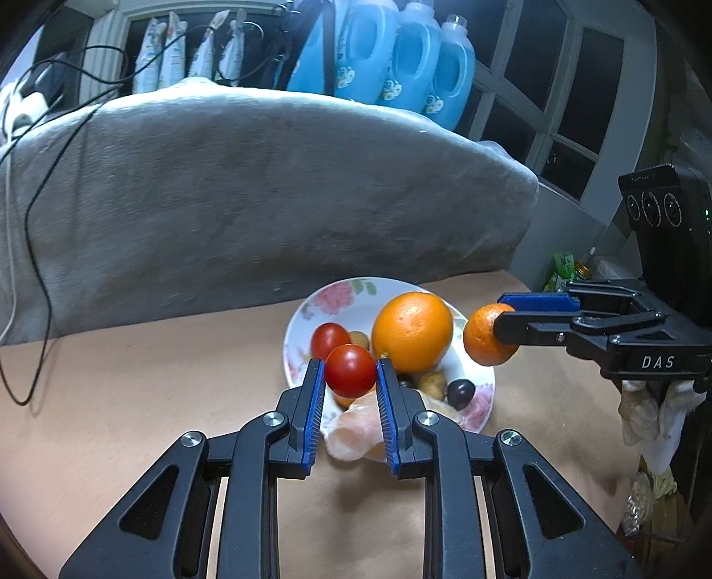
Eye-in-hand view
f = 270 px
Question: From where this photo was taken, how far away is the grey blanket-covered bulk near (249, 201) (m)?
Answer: Approximately 0.182 m

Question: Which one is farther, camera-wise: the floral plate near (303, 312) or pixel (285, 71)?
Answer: Pixel (285, 71)

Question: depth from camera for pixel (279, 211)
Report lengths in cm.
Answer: Approximately 19.9 cm

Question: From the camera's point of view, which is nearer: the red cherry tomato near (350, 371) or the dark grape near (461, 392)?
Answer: The red cherry tomato

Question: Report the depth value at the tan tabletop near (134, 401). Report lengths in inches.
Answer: Approximately 5.8 in

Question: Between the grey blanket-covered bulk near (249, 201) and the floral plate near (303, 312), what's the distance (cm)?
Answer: Approximately 9.8 cm

